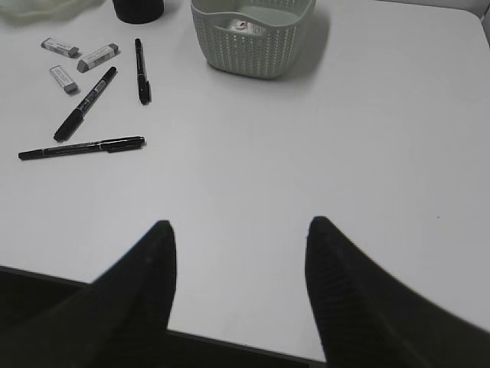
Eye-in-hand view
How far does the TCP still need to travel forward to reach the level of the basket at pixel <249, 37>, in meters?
Approximately 0.385 meters.
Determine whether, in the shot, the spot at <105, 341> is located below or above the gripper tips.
Below.
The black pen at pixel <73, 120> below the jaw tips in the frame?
Nope.
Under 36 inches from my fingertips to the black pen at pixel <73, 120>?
Yep.
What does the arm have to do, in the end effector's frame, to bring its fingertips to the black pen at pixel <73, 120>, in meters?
Left 0.196 meters, then down 0.061 meters, then forward 0.343 meters.
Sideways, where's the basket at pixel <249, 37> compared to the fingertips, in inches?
Right 0.6 inches.
